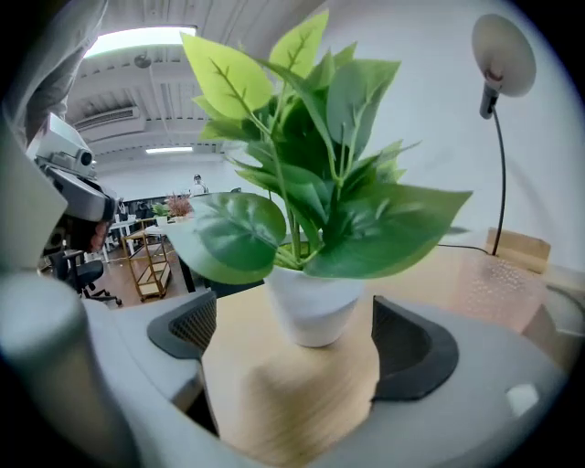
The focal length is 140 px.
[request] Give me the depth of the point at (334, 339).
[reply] 12.2 cm
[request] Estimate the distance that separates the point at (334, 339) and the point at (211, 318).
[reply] 12.3 cm
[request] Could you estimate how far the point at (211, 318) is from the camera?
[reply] 7.0 cm
